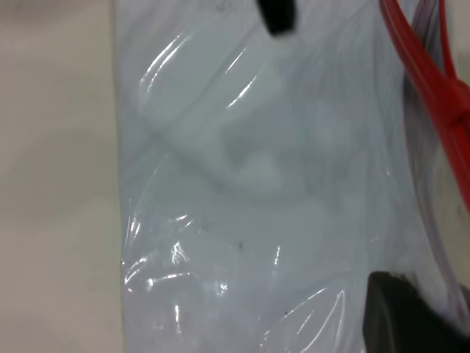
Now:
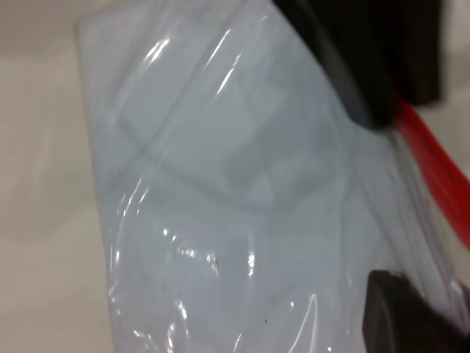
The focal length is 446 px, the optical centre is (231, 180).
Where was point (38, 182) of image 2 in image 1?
[56, 165]
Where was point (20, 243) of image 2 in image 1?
[31, 227]
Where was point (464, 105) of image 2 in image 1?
out of view
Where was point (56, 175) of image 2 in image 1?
[75, 161]
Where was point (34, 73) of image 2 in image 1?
[61, 51]
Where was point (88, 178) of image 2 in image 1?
[109, 168]
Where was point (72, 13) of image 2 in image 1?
out of view
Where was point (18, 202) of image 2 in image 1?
[33, 184]
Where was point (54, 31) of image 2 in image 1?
[86, 11]
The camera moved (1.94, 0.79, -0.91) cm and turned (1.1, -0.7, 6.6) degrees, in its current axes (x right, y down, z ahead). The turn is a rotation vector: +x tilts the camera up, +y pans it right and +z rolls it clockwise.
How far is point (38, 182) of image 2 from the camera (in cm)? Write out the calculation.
Match in image 1: (56, 165)
Lens distortion: small
With the camera's turn undone = (56, 165) rotated by (-1.1, 0.7, -6.6) degrees = (62, 193)
Parallax in x = 62 - 38 = 24 px
Pixels from centre = 62 - 231 = -169 px
Depth = (focal length * move right - pixels from centre * move ahead) / parallax = (446 * 1.94 - (-169) * (-0.91)) / 24 = (865.24 - 153.79) / 24 = 711.45 / 24 = 29.6 cm
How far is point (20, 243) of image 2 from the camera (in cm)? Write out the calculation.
Match in image 1: (31, 227)
Lens distortion: small
With the camera's turn undone = (31, 227) rotated by (-1.1, 0.7, -6.6) degrees = (44, 258)
Parallax in x = 44 - 20 = 24 px
Pixels from centre = 44 - 231 = -187 px
Depth = (focal length * move right - pixels from centre * move ahead) / parallax = (446 * 1.94 - (-187) * (-0.91)) / 24 = (865.24 - 170.17) / 24 = 695.07 / 24 = 29.0 cm
